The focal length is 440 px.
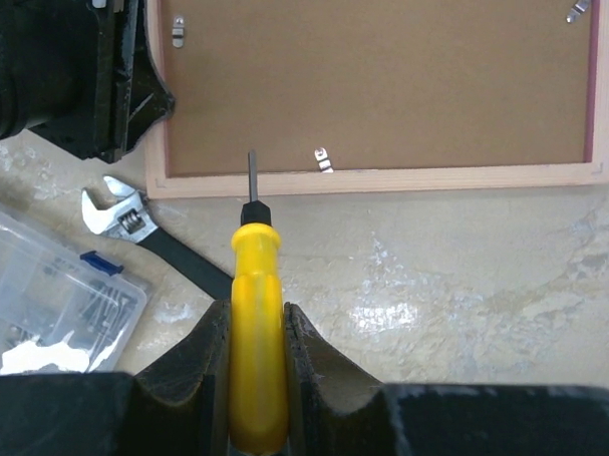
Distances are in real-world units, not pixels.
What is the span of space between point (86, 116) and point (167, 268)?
154 mm

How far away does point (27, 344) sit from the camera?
0.32m

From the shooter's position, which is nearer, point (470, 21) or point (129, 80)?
point (129, 80)

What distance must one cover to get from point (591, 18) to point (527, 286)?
0.20 meters

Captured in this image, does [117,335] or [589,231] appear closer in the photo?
[117,335]

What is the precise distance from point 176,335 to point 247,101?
0.19 meters

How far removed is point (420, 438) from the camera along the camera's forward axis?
0.106 feet

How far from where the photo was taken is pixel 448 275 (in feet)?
1.15

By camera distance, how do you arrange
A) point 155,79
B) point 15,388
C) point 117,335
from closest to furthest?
1. point 15,388
2. point 155,79
3. point 117,335

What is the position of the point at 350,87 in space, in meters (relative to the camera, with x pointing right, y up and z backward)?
(0.033, 0.103, -0.326)

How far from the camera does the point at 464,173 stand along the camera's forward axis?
0.34 meters

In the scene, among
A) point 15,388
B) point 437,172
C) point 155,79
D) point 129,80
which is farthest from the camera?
point 437,172

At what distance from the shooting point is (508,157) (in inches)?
13.51

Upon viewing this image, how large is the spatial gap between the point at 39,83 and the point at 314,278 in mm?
230

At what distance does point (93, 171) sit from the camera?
332mm

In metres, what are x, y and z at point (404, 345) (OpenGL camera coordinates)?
(0.079, -0.094, -0.355)

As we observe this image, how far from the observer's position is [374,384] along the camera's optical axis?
0.08 m

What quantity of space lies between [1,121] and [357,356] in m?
0.29

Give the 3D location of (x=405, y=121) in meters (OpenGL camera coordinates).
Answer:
(0.075, 0.079, -0.335)

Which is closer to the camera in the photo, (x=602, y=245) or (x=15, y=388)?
(x=15, y=388)

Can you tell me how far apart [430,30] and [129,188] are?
253mm

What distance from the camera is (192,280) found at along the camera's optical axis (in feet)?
1.11

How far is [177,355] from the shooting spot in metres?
0.09
